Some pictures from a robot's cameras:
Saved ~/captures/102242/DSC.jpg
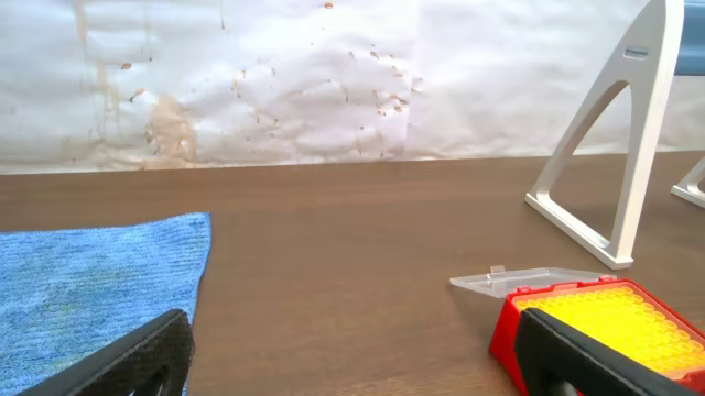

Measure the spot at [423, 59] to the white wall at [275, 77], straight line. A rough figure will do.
25 centimetres

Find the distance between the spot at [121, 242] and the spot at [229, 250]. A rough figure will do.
12 centimetres

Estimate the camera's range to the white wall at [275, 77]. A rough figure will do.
56 centimetres

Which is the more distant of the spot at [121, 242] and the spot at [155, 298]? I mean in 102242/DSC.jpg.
the spot at [121, 242]

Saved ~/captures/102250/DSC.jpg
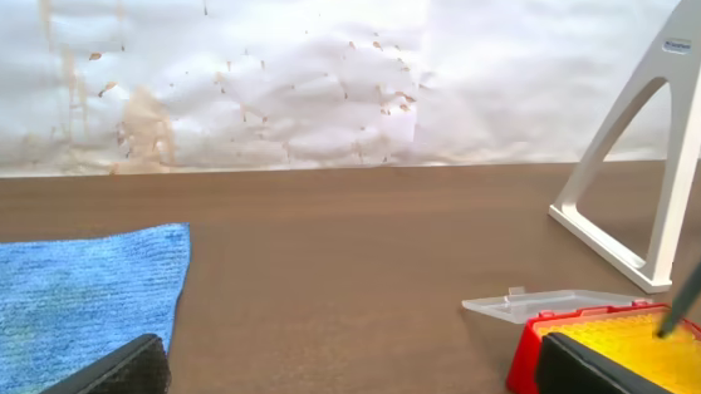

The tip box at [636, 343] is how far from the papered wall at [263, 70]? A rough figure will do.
50 centimetres

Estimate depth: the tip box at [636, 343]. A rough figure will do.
27 centimetres

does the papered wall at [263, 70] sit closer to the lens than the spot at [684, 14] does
no

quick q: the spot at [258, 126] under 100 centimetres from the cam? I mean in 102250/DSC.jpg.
yes

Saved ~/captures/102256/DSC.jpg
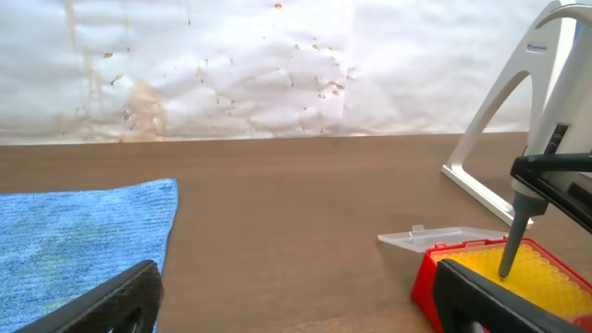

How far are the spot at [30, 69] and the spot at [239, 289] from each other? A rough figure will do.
51 centimetres

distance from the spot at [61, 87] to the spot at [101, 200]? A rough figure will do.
25 centimetres

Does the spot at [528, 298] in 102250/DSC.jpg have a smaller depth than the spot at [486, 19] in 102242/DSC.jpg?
yes

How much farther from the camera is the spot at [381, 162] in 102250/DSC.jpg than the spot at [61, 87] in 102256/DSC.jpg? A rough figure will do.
15 centimetres

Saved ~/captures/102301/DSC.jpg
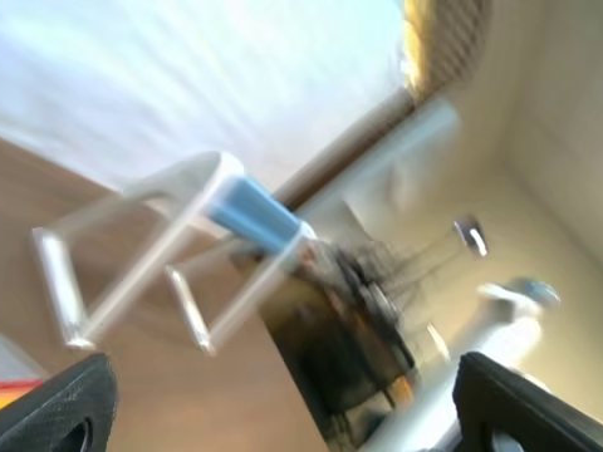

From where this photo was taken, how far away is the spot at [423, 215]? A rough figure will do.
333 centimetres

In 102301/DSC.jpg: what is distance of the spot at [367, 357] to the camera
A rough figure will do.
217 centimetres

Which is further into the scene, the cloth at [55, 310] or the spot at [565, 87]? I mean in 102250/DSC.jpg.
the spot at [565, 87]

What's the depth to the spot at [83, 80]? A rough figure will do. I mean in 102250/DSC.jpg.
51 centimetres

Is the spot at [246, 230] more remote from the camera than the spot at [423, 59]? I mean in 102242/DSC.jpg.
no

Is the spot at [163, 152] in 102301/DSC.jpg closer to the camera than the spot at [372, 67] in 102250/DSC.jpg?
no

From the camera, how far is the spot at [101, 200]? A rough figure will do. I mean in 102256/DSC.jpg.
40 centimetres

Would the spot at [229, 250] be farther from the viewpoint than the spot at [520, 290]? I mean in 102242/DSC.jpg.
yes

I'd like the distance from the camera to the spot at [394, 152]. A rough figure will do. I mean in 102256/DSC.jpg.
61 centimetres

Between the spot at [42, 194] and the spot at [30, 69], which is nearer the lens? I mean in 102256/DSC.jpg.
the spot at [42, 194]

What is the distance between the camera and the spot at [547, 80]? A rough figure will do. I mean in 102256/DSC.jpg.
36 centimetres

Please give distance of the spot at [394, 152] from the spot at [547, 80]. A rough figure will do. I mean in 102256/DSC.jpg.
28 centimetres

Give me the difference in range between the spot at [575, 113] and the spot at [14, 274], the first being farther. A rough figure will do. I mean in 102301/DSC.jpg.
228 centimetres

